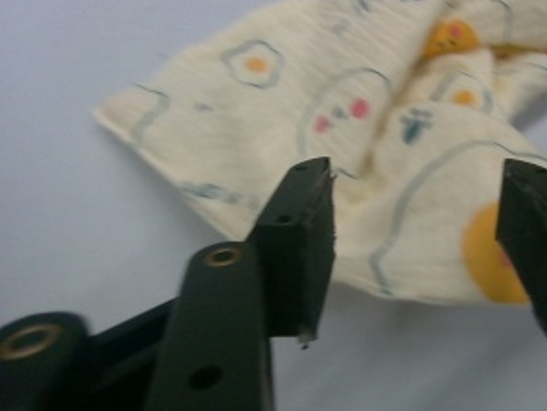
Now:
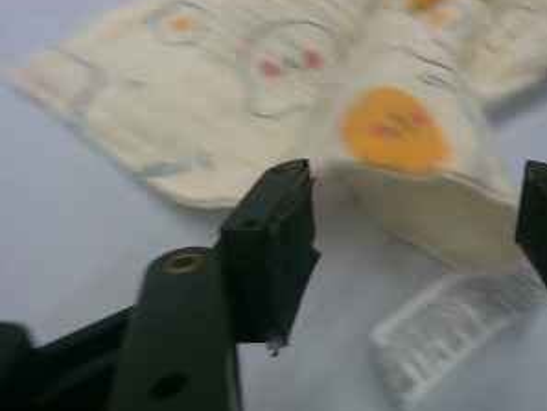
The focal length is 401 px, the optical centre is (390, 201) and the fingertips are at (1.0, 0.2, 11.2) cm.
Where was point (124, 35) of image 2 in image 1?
[197, 69]
